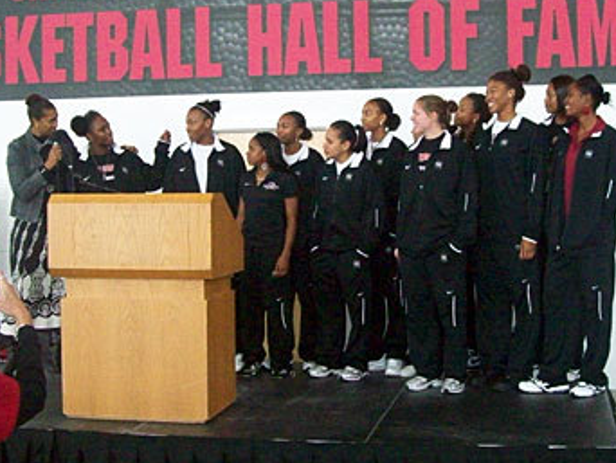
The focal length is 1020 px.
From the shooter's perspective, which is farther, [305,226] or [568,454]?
[305,226]

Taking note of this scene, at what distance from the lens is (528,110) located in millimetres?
6249

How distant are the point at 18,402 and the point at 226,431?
2.06 m

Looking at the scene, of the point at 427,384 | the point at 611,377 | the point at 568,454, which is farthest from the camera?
the point at 611,377

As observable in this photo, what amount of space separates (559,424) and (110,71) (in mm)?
3946

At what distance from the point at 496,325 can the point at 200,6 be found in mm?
2861

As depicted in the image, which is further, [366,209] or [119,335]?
[366,209]

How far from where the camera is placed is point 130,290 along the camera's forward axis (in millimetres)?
3985

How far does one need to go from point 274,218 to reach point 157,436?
1.91 metres

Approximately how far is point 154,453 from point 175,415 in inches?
8.4

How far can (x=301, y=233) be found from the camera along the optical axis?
577cm

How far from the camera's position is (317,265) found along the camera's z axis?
5.56 meters

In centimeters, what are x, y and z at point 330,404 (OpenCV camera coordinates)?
(10, 76, 455)

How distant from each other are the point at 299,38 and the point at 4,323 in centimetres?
256

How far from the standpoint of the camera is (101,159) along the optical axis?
21.1 ft

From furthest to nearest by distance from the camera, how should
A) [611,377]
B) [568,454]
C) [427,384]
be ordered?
1. [611,377]
2. [427,384]
3. [568,454]

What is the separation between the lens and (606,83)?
6135 mm

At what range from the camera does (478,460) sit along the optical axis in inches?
147

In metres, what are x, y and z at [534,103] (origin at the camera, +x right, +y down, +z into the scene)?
(1.39, -0.79, 6.23)

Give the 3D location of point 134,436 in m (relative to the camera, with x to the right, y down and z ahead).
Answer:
(-0.66, 0.77, 3.89)

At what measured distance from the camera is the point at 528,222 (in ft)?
16.6

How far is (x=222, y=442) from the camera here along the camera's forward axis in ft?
12.6
